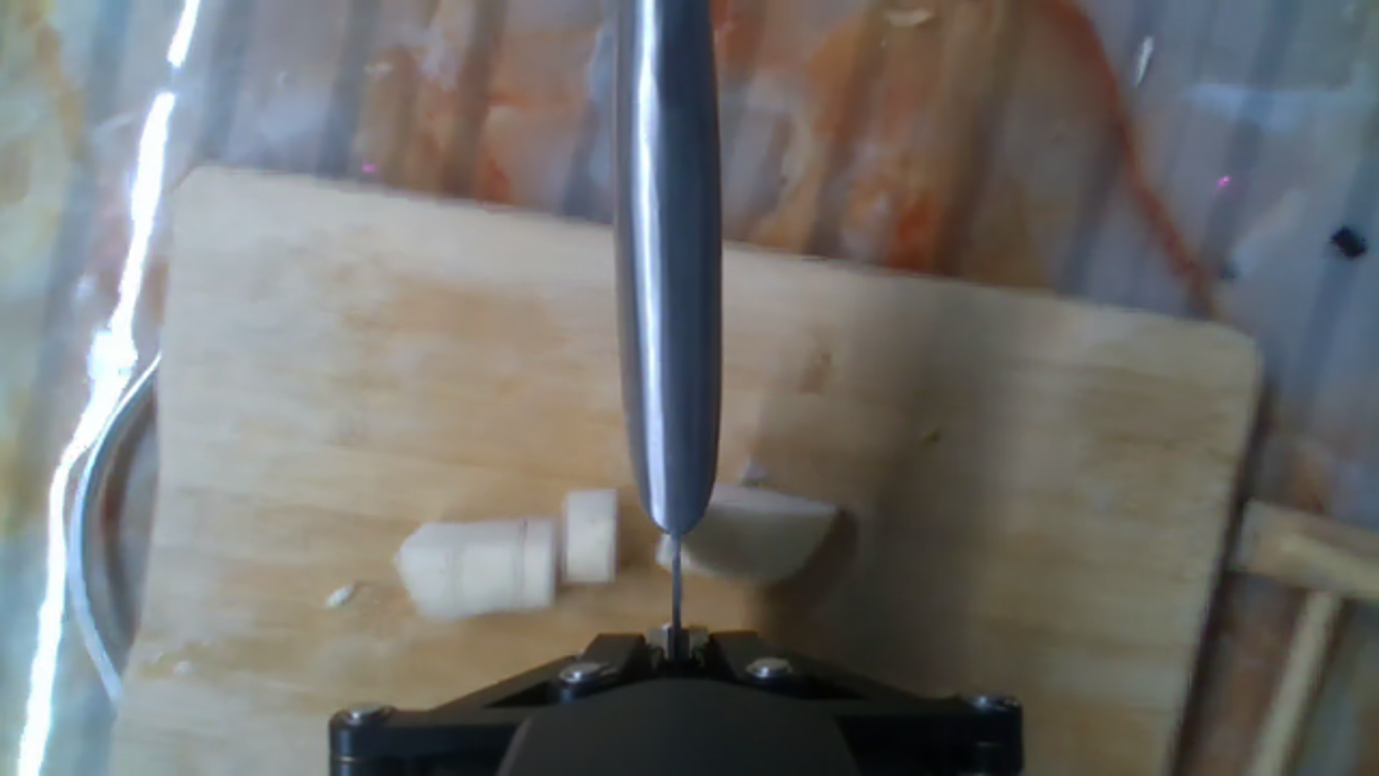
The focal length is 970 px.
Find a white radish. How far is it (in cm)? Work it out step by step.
Position in the image: (755, 539)
Opposite edges: (751, 580), (766, 489)
Apparent span = sqrt((766 - 751)^2 + (580 - 489)^2) = 92 px
Real span ≈ 2.8 cm
Depth = focal length * real span / apparent span = 970 * 2.8 / 92 = 29.5 cm
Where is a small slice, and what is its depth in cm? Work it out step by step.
Position in the image: (477, 567)
Opposite edges: (400, 574), (555, 565)
Apparent span = sqrt((555 - 400)^2 + (574 - 565)^2) = 155 px
Real span ≈ 4.4 cm
Depth = focal length * real span / apparent span = 970 * 4.4 / 155 = 27.5 cm
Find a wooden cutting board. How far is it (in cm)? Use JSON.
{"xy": [1018, 423], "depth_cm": 29.4}
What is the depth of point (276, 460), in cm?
30.3
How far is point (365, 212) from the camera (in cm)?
29.5
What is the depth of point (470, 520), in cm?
30.2
